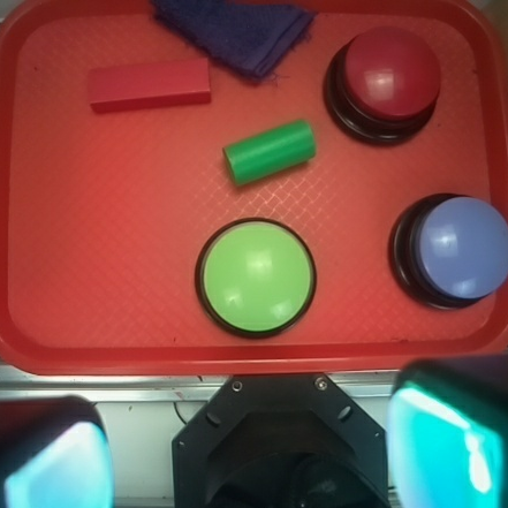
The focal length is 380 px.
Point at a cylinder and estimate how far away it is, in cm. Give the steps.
Pixel: (270, 151)
Endpoints: (229, 168), (314, 136)
Span in pixels = sqrt((314 - 229)**2 + (168 - 136)**2) = 91 px
True span ~ 6.3 cm
Distance from the camera = focal length * true span / span in pixels = 380 * 6.3 / 91 = 26.3 cm
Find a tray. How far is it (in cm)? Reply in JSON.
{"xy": [77, 289], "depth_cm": 28.0}
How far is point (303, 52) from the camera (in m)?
0.292
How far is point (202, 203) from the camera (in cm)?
28.4
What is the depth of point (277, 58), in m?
0.282
